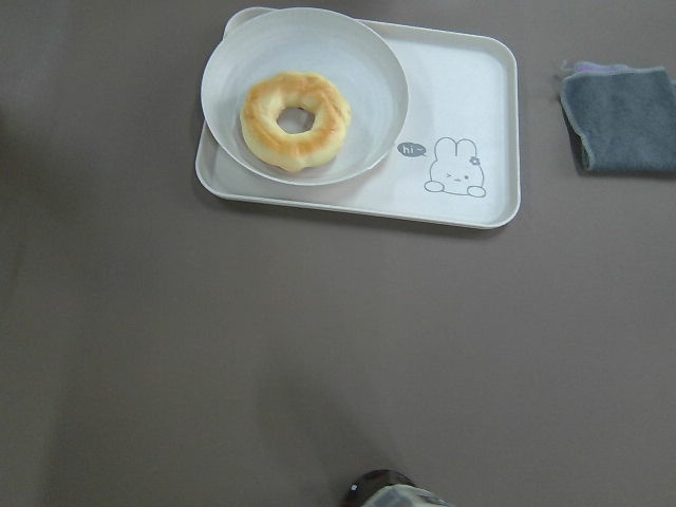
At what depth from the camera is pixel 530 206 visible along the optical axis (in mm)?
474

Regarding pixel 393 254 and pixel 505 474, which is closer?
pixel 505 474

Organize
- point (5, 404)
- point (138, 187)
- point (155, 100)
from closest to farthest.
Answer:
point (5, 404) < point (138, 187) < point (155, 100)

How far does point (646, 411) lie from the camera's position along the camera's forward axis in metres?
0.417

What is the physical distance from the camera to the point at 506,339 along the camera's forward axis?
430 mm

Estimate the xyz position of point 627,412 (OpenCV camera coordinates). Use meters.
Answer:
(0.246, 0.133, 0.416)

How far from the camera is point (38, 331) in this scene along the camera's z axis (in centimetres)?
40.9

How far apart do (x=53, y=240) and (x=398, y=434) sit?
1.125 ft

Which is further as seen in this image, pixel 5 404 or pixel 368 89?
pixel 368 89

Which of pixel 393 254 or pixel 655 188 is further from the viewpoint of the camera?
pixel 655 188

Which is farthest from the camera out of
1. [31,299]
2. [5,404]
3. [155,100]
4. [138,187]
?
[155,100]

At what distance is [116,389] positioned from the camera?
39.8cm

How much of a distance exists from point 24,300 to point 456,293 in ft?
1.225

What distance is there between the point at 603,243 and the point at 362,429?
0.936ft

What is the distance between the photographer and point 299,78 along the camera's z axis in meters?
0.467

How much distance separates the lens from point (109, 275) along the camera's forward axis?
428 mm

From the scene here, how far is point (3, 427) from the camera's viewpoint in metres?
0.383

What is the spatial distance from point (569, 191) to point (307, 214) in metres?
0.258

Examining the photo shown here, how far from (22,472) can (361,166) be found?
376 mm

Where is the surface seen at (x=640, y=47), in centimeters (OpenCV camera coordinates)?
(33.8, -23.5, 54.7)

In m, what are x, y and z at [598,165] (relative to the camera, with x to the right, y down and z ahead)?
(0.254, -0.089, 0.479)

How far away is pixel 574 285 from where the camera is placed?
45.0 centimetres

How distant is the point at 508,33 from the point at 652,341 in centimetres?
35.1
